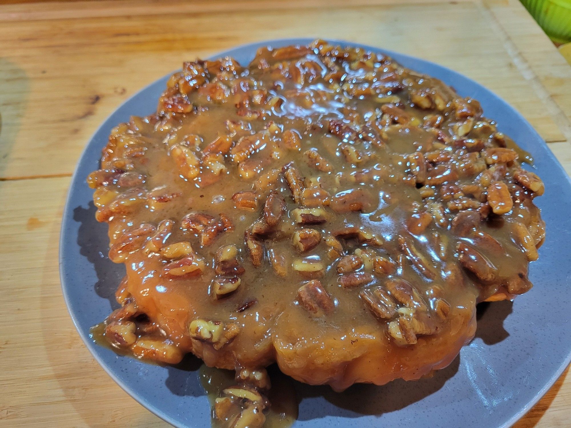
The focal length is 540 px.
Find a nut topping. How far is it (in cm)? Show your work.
Position in the image: (315, 298)
Edges: (302, 285), (329, 313)
Span in pixels = √((329 - 302)² + (313 - 285)²) = 39 px
Physical span ≈ 1.8 cm
Depth = focal length · physical span / span in pixels = 540 · 1.8 / 39 = 24.9 cm
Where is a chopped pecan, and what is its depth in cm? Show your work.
Position in the image: (213, 332)
Edges: (188, 329), (237, 334)
Span in pixels = √((237 - 188)² + (334 - 329)²) = 49 px
Physical span ≈ 2.3 cm
Depth = focal length · physical span / span in pixels = 540 · 2.3 / 49 = 25.3 cm
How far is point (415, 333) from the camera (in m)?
0.25
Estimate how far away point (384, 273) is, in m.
0.26
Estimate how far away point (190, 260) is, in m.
0.27
